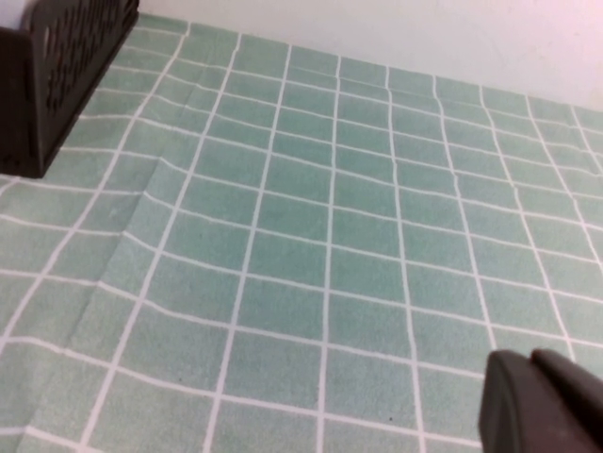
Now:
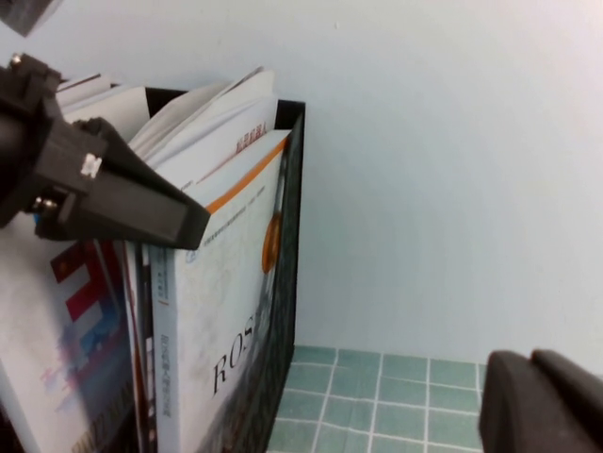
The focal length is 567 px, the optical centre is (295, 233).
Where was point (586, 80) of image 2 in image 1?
out of view
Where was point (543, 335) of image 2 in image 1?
[410, 27]
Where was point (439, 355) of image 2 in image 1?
[302, 43]
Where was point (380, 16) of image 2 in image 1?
out of view
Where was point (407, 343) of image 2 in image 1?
[269, 25]
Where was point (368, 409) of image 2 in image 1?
[220, 74]
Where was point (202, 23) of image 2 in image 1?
out of view
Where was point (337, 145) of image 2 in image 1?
out of view
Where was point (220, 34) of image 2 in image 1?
out of view
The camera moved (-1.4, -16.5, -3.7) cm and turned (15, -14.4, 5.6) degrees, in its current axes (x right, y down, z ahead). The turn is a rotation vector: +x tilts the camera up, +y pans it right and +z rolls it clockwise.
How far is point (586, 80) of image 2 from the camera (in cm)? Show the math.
Same point in image 1: out of view, so can't triangulate
Depth ~ 44.6 cm
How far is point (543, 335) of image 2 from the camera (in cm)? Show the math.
Same point in image 1: (410, 27)
Lens distortion: small
Without the rotation = (410, 27) rotated by (-15, 14.4, -5.6) degrees = (543, 157)
Disparity in y = 157 - 335 = -178 px
Pixels from centre = 157 - 233 = -76 px
Depth = (focal length * move down - pixels from centre * move ahead) / disparity = (567 * (-16.5) - (-76) * (-3.7)) / (-178) = (-9355.5 - 281.2) / (-178) = -9636.7 / (-178) = 54.1 cm
